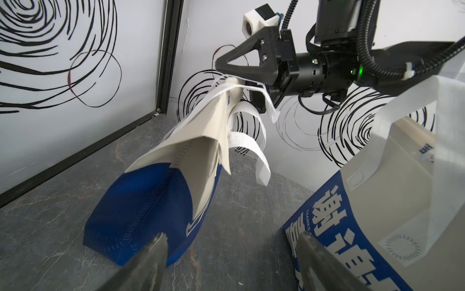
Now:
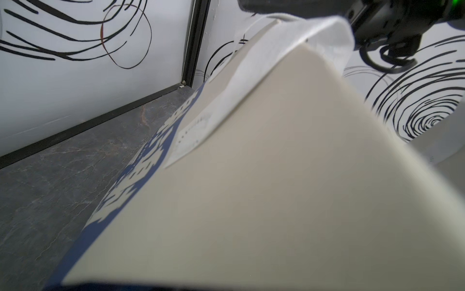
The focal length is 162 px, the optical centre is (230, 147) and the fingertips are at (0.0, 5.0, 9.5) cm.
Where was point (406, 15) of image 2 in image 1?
[326, 79]
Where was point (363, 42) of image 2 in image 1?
[300, 91]
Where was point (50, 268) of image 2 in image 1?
out of view
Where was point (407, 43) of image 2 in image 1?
[338, 93]
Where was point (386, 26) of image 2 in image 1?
[313, 84]
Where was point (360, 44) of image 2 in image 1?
[299, 92]
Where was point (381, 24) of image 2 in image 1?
[309, 83]
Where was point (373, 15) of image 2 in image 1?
[294, 81]
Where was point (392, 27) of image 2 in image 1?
[318, 85]
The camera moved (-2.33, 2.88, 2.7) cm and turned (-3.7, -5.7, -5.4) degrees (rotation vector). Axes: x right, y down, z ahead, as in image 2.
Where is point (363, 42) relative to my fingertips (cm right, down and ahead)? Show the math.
Match in image 1: (300, 91)
Lens distortion: small
With the camera's turn undone = (300, 91) rotated by (3.7, 5.7, 5.4) degrees = (328, 84)
Disparity in y = 84 - 42 = 42 px
Pixels from centre = 84 - 147 = -63 px
Depth = (focal length × move down - pixels from centre × move ahead) / disparity = (162 × 2.88 - (-63) × 2.7) / 42 = (466.56 - (-170.1)) / 42 = 636.66 / 42 = 15.2 cm
Right of the camera ≈ 12.4 cm
Down from the camera ≈ -9.2 cm
From the fingertips = (right, down, depth) - fingertips = (12.4, -9.2, 15.2) - (0.0, 5.0, 9.5) = (12.4, -14.2, 5.7) cm
Between the fingers? no
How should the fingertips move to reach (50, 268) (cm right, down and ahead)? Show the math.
Match in image 1: out of view, so can't triangulate
Depth by eye ≈ 17.8 cm
Right of the camera ≈ -19.9 cm
Down from the camera ≈ 12.5 cm
From the fingertips = (right, down, depth) - fingertips = (-19.9, 12.5, 17.8) - (0.0, 5.0, 9.5) = (-19.9, 7.5, 8.3) cm
Between the fingers? no
